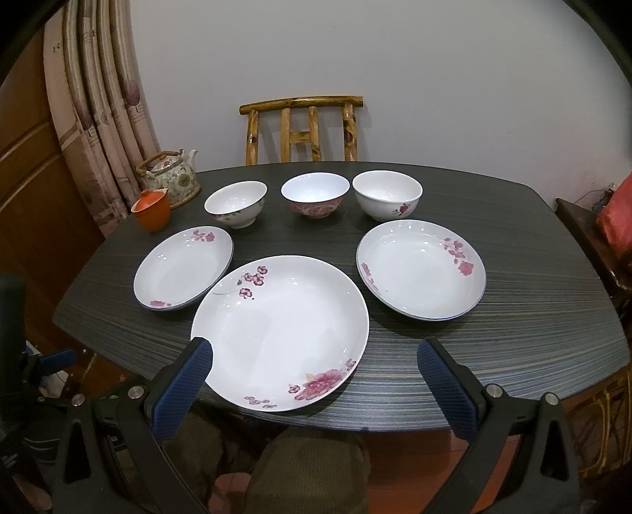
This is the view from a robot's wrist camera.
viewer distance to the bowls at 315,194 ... 43 centimeters.
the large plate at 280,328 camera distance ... 26 centimeters.
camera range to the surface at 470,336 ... 23 centimeters.
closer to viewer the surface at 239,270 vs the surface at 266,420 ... The surface at 266,420.
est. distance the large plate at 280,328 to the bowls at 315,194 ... 26 centimeters.
